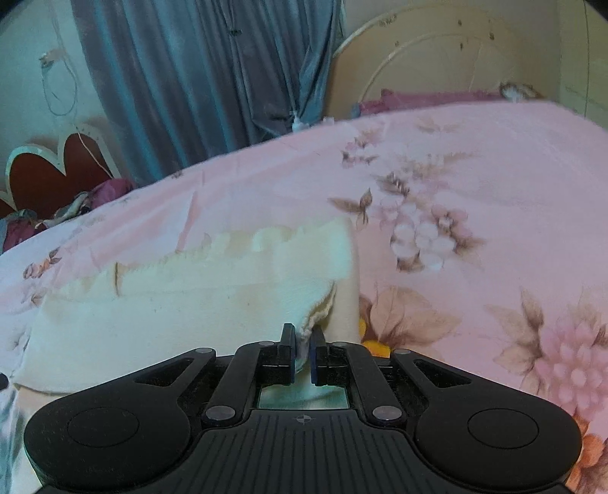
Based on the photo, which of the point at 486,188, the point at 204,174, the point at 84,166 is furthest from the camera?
the point at 84,166

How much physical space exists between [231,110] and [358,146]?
1161mm

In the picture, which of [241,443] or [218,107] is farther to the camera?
[218,107]

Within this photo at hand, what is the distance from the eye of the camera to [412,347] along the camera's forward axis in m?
0.178

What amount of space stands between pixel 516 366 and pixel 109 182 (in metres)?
1.884

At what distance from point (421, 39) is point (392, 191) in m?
1.529

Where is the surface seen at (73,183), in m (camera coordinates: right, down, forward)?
(-1.469, -0.511, 1.329)

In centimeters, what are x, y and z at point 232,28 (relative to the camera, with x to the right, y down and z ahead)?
(-33.6, -112.0, 98.0)

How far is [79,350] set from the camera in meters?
0.221

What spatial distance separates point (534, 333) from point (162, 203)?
47.1 centimetres

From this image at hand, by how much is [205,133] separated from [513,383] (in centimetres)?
158.9

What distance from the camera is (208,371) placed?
0.081 m

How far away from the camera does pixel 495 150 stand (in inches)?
12.73

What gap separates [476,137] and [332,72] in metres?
1.188

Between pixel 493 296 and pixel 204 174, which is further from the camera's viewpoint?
pixel 204 174

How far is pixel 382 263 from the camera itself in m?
0.238

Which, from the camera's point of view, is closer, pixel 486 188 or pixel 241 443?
pixel 241 443

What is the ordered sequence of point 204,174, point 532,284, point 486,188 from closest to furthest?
point 532,284
point 486,188
point 204,174

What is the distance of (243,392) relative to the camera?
66 mm

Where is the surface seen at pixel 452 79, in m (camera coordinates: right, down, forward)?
(0.902, -1.105, 1.273)

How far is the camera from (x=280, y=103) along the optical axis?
1.328 metres

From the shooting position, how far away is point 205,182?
39.6cm

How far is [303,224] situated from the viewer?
0.950 feet
